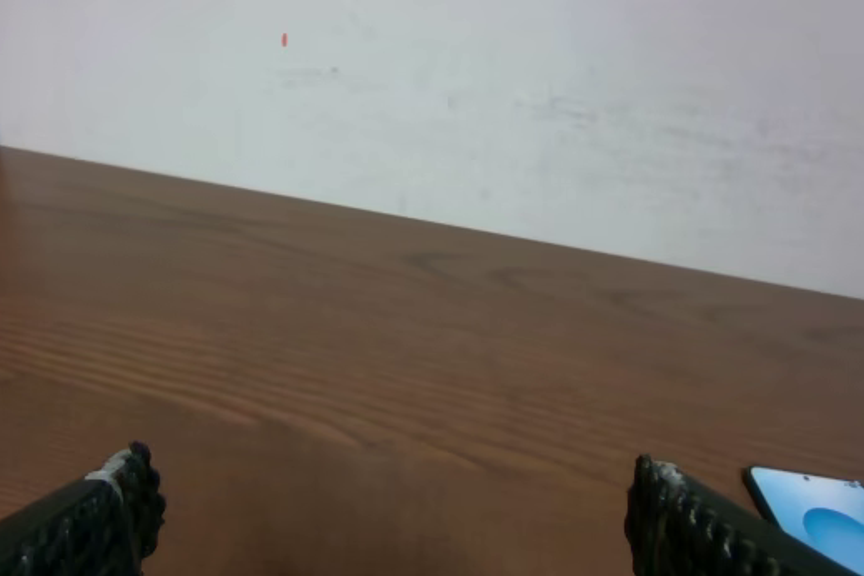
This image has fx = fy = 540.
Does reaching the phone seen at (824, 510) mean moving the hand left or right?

right

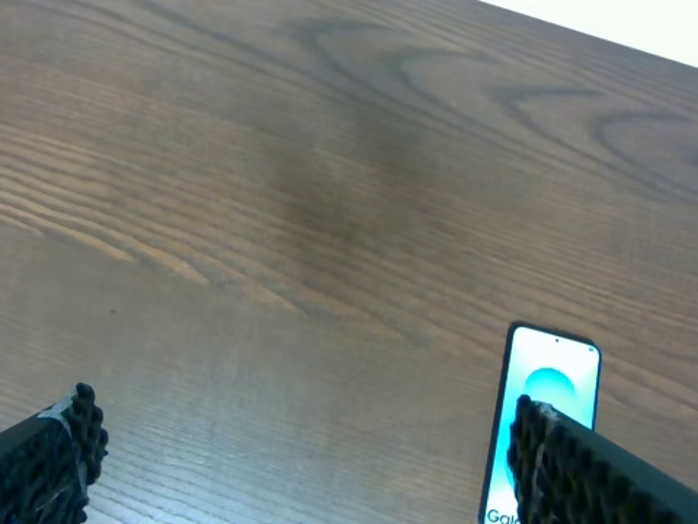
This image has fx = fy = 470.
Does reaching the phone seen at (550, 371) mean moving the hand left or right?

right

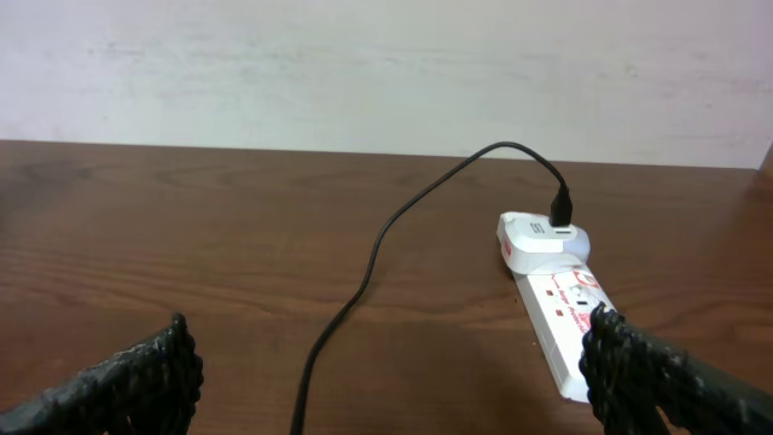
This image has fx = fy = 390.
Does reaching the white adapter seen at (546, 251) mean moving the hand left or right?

right

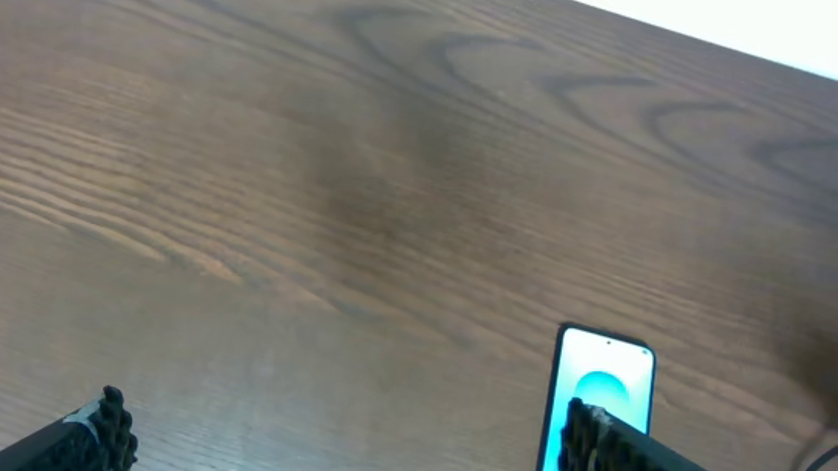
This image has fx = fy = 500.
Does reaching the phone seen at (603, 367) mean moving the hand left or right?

right

